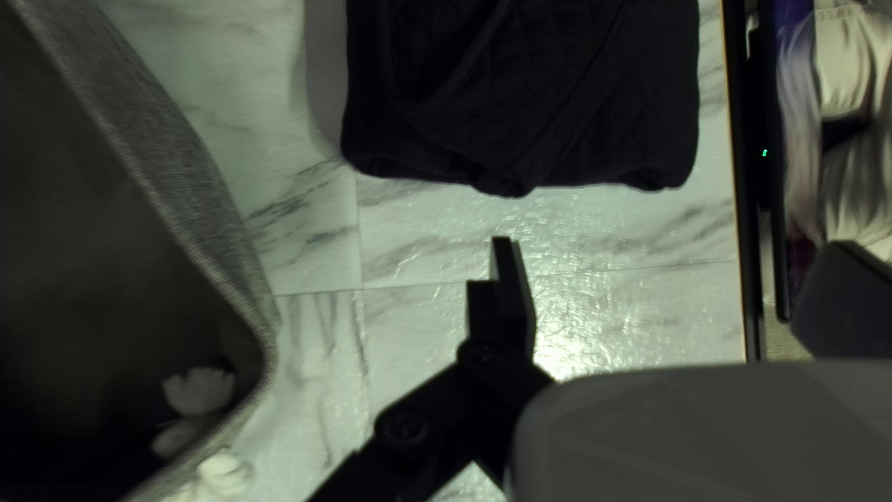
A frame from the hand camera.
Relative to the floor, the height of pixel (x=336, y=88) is 0 millimeters.
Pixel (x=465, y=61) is 109 millimeters above the floor.
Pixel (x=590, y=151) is 80 millimeters above the floor.
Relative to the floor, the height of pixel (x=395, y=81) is 94 millimeters.
